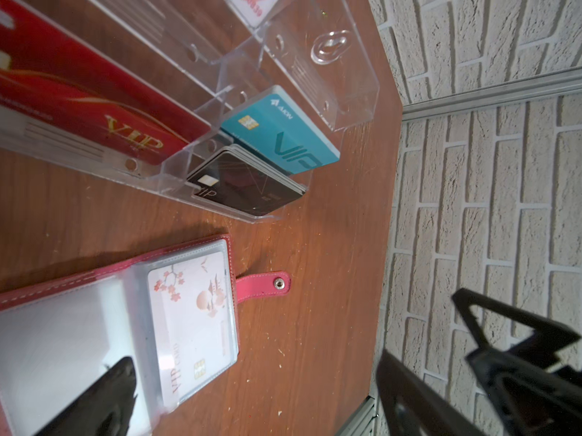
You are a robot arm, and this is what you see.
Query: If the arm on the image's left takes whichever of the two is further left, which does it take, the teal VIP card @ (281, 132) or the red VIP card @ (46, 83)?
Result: the red VIP card
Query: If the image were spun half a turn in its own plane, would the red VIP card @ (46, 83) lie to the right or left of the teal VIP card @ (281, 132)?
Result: right
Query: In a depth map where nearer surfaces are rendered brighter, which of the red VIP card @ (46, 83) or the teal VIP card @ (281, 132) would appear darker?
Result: the teal VIP card
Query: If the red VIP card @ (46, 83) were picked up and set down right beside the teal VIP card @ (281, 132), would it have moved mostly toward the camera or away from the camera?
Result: away from the camera
